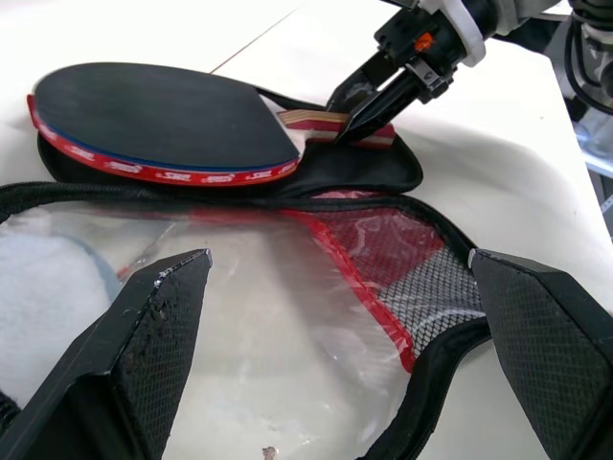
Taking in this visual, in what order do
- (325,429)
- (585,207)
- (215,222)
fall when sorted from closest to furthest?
(325,429)
(215,222)
(585,207)

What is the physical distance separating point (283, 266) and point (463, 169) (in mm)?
208

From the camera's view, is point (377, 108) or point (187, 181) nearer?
point (187, 181)

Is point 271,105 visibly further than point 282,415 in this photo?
Yes

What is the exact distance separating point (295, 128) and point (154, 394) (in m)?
0.25

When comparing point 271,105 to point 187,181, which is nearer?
point 187,181

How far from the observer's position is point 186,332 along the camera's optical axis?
0.270ft

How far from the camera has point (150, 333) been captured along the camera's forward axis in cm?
6.6

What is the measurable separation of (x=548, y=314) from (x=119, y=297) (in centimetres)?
8.0

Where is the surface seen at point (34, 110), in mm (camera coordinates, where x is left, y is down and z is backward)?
(160, -71, -218)

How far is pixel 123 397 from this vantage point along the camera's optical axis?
5.8 centimetres

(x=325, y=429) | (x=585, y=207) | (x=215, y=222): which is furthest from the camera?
(x=585, y=207)

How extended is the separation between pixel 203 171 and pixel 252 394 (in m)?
0.12

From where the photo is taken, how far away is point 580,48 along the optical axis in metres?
0.30

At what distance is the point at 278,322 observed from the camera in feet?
0.68

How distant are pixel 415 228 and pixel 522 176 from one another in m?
0.17

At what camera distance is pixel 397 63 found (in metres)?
0.27

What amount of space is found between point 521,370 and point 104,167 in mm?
209

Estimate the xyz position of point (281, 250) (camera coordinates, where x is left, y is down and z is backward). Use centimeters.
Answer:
(1.6, 1.2, -23.7)

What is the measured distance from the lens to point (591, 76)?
318 mm

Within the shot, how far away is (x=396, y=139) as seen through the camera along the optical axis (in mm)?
321

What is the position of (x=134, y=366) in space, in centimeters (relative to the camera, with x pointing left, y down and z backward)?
(2.8, 2.2, -6.1)

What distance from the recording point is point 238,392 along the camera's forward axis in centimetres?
17.8
